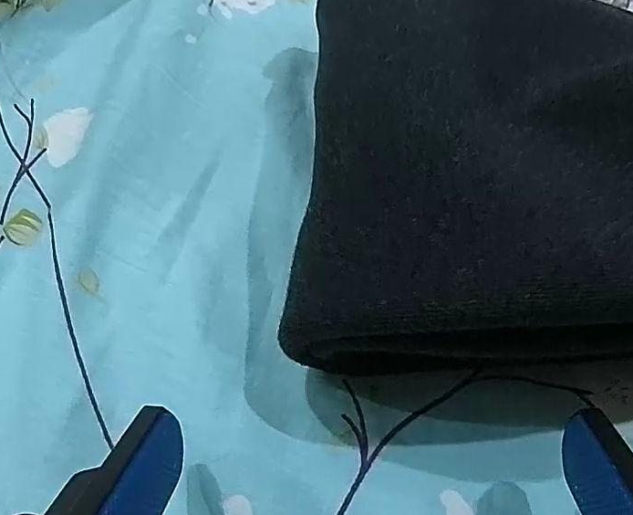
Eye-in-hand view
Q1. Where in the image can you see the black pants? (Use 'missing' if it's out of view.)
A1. [584, 186]

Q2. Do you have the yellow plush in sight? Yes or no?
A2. no

